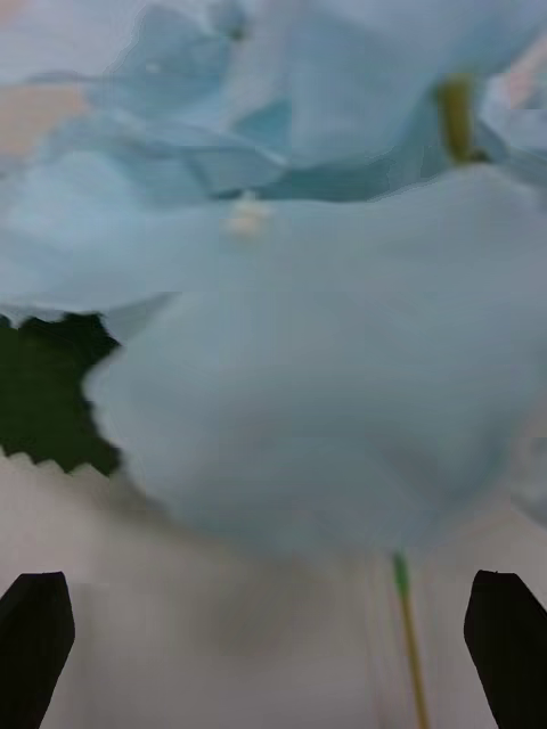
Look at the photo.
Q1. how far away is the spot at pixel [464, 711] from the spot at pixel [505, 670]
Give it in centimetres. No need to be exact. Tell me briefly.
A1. Roughly 7 cm.

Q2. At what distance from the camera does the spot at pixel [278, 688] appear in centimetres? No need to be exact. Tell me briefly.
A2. It's 13 cm away.

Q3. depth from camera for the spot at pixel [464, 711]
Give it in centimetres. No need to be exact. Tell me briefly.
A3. Around 13 cm.

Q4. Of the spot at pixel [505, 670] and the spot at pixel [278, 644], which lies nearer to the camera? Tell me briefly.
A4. The spot at pixel [505, 670] is closer to the camera.

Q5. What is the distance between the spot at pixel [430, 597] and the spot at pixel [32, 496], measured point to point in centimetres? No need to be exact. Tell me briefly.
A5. That's roughly 12 cm.

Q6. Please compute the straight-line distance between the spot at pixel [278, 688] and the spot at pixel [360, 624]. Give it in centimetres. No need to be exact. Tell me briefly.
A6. Looks like 3 cm.

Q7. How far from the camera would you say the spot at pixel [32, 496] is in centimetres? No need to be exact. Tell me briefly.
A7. About 12 cm from the camera.

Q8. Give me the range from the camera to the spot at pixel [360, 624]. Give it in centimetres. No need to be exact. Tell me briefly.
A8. I'd say 13 cm.

